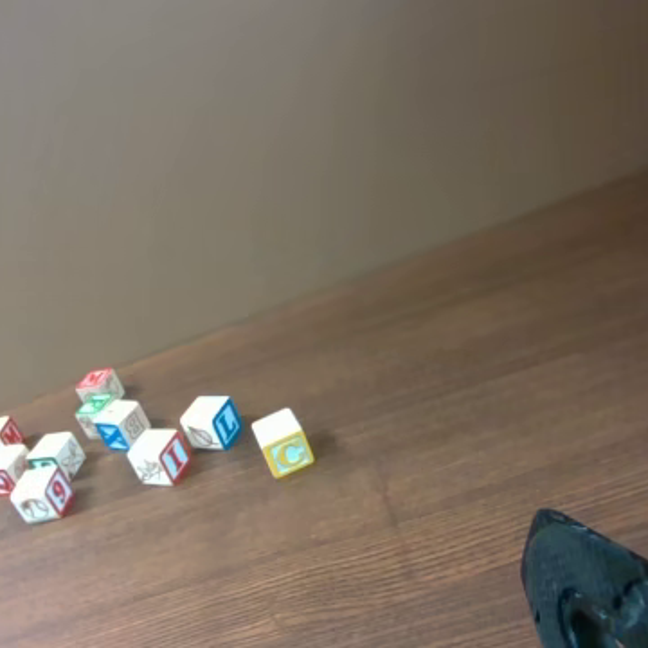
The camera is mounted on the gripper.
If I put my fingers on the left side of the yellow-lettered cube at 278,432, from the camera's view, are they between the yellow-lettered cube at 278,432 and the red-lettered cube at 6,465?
yes

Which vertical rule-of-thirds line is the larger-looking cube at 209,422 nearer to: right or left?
left

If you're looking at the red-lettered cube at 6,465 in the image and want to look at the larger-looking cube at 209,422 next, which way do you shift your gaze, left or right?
right

